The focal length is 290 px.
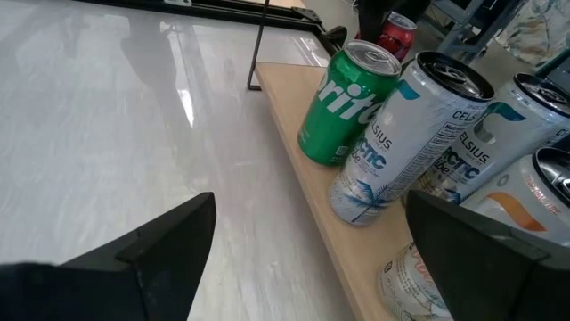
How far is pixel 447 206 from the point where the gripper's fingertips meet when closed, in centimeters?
4.6

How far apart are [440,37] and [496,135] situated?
11.567 feet

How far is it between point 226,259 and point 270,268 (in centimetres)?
4.3

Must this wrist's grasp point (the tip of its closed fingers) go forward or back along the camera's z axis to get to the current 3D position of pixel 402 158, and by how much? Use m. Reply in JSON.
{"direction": "forward", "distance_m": 0.101}

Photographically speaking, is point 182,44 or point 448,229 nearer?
point 448,229

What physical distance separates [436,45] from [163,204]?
3.59 meters

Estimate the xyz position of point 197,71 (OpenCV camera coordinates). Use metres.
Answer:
(-0.137, -0.138, 0.456)

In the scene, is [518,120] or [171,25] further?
[171,25]

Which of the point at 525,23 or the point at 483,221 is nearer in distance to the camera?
the point at 483,221

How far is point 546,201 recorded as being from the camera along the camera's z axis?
136 mm

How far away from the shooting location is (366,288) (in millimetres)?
242

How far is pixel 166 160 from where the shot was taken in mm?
329

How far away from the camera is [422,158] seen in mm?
207

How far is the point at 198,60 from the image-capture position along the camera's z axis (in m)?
0.48

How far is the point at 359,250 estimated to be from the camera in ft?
0.87

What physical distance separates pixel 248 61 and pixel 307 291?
40.0 centimetres

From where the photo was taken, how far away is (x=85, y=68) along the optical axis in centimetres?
39.1

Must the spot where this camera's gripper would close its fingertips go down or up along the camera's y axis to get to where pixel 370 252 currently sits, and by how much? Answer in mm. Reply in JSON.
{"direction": "down", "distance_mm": 69}

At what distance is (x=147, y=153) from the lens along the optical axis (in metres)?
0.33

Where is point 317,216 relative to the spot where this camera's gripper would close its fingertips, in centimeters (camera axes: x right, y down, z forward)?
(2.3, 3.8, 17.3)

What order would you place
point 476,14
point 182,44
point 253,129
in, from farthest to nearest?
1. point 476,14
2. point 182,44
3. point 253,129

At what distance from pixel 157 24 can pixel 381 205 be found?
1.642ft

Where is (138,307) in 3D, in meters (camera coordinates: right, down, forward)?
(-0.030, 0.031, 0.060)

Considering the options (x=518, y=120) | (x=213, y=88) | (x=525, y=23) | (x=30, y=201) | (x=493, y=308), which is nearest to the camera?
(x=493, y=308)

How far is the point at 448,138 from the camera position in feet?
0.64

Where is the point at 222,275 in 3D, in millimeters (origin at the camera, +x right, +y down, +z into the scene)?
(-56, 107, 262)

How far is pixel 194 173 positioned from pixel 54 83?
22.0 cm
